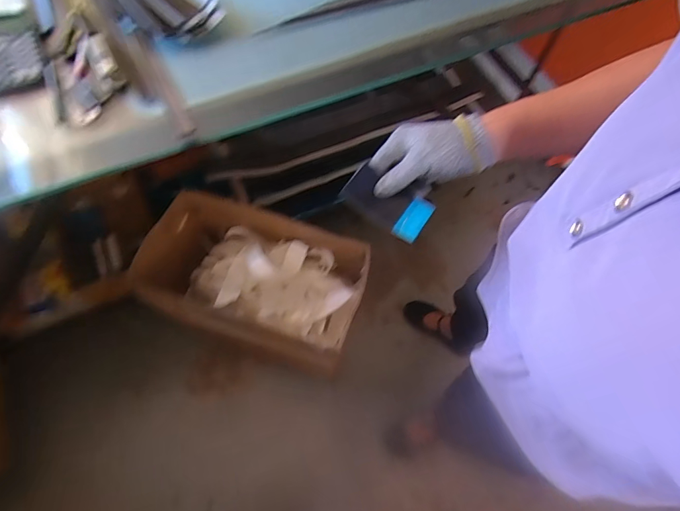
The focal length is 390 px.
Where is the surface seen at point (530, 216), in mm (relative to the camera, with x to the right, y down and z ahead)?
(181, -37, 372)

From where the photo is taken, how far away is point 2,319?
1.259 m

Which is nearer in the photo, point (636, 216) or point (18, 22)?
point (636, 216)

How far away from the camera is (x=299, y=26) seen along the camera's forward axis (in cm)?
80.1

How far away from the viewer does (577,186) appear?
29.2cm

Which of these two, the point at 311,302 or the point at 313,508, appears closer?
the point at 311,302

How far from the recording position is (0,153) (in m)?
0.706

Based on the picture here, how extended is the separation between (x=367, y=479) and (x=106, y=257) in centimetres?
108.7

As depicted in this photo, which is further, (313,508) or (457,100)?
(457,100)

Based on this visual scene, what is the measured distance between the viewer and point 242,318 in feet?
3.174

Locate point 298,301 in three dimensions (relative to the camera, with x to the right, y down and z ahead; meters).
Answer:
(-0.107, 0.118, 1.009)

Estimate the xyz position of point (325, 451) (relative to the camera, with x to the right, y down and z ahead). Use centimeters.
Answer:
(-4.7, 61.9, 123.6)

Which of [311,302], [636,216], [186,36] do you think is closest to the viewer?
[636,216]

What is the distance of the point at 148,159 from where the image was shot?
2.162 ft

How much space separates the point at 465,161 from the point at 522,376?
0.763 feet

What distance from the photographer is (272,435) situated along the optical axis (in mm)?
1232

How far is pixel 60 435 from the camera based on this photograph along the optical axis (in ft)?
4.200

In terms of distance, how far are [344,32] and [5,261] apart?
1.245 metres

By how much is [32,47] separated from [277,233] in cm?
59.3

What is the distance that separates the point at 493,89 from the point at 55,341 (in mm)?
1963

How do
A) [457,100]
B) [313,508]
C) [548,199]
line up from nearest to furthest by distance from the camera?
[548,199]
[313,508]
[457,100]

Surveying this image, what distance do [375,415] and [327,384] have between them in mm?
185

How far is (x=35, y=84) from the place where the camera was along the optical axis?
711 mm
